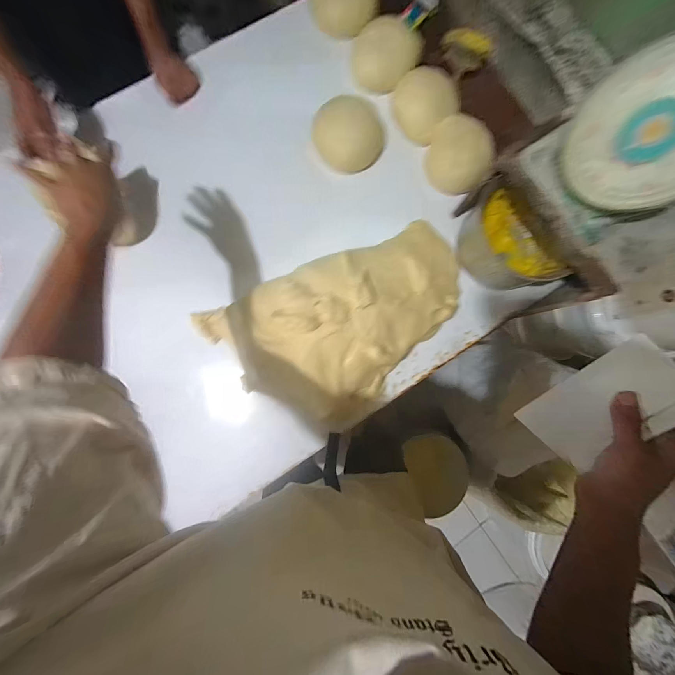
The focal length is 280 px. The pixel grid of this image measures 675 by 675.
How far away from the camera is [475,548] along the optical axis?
4.536 feet

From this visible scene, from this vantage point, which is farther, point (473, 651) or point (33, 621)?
point (473, 651)

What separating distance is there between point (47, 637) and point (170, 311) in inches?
27.91

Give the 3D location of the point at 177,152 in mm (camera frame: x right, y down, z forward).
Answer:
(-405, -468, 719)

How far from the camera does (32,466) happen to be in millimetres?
184

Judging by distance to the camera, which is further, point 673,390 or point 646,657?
point 646,657

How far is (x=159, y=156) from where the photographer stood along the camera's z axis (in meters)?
0.698

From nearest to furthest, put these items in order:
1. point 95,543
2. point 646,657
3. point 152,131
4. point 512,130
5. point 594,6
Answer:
point 95,543 → point 152,131 → point 512,130 → point 646,657 → point 594,6

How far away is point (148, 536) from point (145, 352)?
563 mm

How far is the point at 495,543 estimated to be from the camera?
4.449ft

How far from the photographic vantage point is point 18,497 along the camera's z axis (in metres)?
0.165

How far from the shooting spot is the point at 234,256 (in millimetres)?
687

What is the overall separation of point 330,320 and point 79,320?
369 millimetres

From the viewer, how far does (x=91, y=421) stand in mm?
232

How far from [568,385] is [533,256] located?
0.490m

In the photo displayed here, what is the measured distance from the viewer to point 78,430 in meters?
0.220

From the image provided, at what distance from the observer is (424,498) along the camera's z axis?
3.555 feet

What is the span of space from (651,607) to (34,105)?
2.255m

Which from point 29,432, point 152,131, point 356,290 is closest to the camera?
point 29,432

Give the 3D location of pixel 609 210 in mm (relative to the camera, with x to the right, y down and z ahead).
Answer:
(456, -213, 475)

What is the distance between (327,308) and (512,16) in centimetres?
105.4

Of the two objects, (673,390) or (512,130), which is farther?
(512,130)

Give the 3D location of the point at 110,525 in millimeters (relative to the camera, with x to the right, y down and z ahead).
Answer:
(-148, 122, 185)
